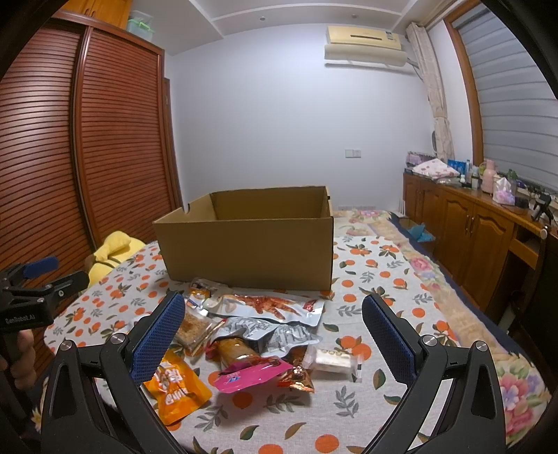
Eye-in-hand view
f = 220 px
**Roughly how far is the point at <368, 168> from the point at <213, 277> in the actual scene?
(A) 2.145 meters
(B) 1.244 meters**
(A)

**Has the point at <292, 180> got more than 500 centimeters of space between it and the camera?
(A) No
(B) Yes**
(A)

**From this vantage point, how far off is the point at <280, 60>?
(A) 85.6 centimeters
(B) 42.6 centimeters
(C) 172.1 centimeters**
(C)

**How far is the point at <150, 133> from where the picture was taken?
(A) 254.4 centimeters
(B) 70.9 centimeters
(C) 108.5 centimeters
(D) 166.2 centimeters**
(C)

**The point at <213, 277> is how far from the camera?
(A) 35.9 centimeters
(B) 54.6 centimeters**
(A)

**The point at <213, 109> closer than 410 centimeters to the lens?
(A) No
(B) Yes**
(B)

